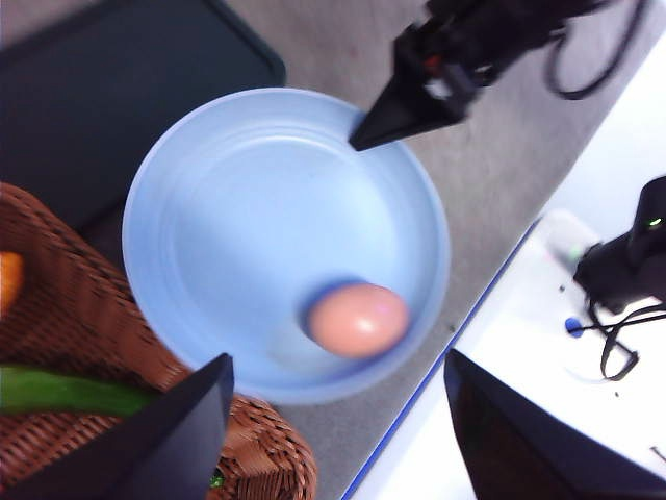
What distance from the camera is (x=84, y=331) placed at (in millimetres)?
332

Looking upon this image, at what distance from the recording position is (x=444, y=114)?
0.939ft

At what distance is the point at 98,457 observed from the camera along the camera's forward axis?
3.00 inches

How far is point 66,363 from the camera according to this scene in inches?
12.71

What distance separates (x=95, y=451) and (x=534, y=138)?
54.3cm

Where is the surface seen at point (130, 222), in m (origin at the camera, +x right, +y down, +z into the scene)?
(-0.115, -0.014, 0.254)

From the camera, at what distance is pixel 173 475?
0.287ft

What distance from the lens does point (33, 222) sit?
299 millimetres

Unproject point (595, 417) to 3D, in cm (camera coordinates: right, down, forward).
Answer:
(22.2, 14.9, 42.3)

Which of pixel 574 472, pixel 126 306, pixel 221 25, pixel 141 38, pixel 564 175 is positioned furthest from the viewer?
pixel 564 175

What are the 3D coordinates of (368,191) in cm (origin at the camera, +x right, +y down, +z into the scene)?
(1.5, -4.0, 32.2)

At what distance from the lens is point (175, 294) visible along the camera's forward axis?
0.27 metres

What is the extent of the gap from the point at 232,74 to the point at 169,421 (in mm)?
417

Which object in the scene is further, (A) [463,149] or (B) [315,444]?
(A) [463,149]

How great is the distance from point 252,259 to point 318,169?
0.07 meters

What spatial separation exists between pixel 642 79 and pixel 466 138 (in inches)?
11.79

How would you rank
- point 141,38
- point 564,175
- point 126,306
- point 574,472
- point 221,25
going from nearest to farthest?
point 574,472, point 126,306, point 141,38, point 221,25, point 564,175

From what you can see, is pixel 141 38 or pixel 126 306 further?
pixel 141 38

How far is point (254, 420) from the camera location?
0.982 feet

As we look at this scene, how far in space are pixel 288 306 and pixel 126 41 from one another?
12.12 inches

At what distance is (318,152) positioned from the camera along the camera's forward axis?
1.031 feet

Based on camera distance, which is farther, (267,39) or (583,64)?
(583,64)

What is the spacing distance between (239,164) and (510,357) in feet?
0.95
